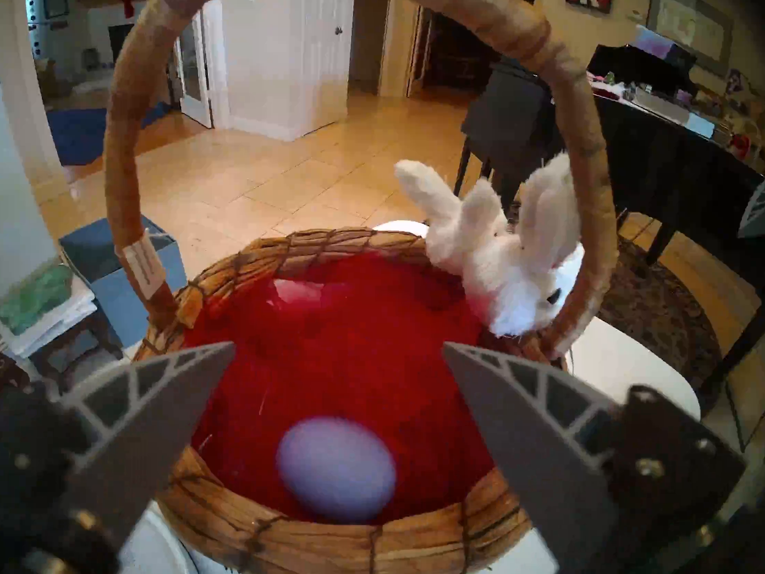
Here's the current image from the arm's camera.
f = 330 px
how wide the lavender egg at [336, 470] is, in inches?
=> 2 inches
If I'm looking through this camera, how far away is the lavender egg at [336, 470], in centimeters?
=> 12 centimeters
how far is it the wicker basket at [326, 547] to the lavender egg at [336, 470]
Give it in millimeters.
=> 27 millimeters
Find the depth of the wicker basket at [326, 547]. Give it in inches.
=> 4 inches
